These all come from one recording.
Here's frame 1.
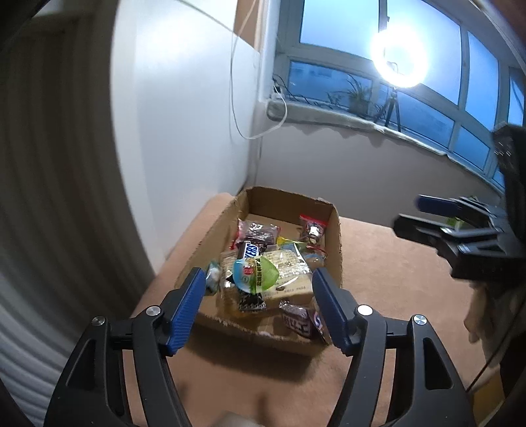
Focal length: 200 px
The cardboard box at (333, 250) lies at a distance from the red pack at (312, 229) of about 6.2 centimetres.
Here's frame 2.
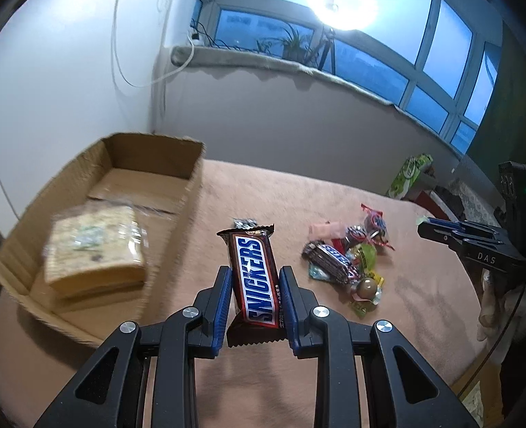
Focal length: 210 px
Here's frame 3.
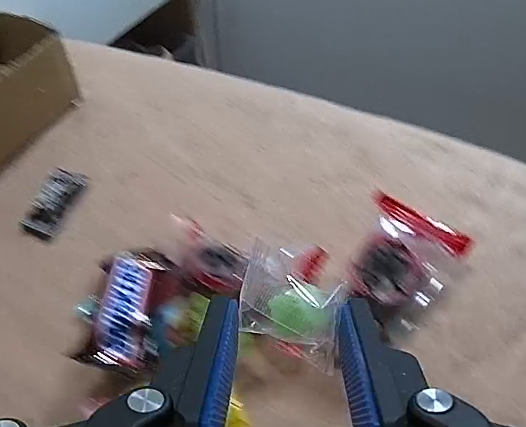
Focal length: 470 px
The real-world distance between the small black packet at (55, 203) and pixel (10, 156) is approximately 8.0 centimetres.
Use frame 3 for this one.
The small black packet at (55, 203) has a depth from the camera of 28.2 centimetres.
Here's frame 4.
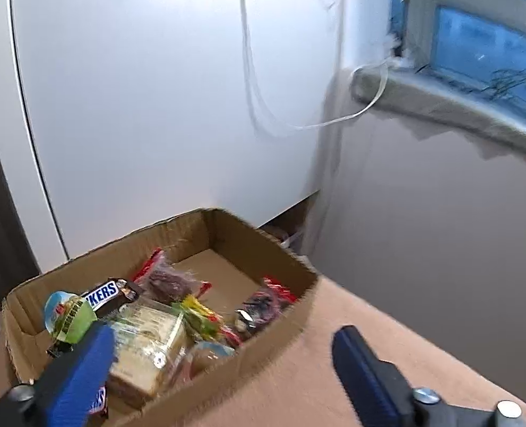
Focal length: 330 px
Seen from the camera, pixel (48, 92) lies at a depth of 26.4 centimetres.
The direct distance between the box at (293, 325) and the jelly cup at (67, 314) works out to 19.1 centimetres.
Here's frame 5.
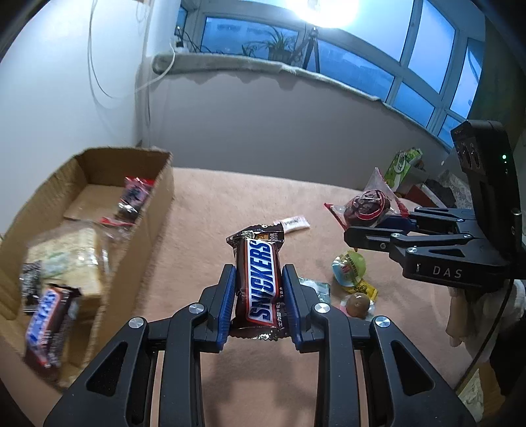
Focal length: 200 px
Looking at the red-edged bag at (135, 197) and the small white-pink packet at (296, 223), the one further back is the small white-pink packet.
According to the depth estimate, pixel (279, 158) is 76.6 centimetres from the camera.
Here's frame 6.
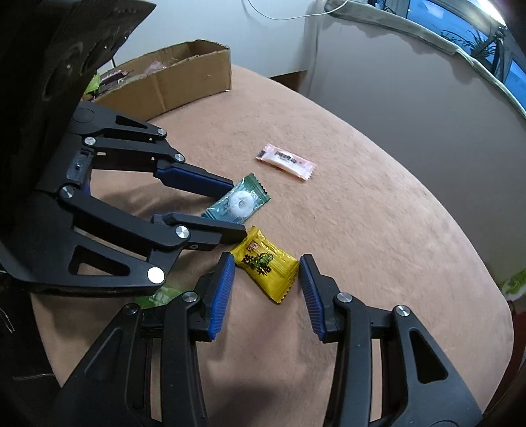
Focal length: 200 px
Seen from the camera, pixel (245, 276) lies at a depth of 12.3 centimetres.
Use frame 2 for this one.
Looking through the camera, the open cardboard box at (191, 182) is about 19.7 centimetres away.
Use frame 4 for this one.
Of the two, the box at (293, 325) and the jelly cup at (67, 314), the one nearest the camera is the jelly cup.
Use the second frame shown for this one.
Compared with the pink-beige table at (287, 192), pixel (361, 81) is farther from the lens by 89.4 centimetres.
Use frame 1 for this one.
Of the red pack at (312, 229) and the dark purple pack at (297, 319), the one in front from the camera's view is the dark purple pack.
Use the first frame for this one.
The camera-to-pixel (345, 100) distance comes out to 104.6 centimetres.
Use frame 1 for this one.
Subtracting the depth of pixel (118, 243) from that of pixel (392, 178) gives 49.2 centimetres.
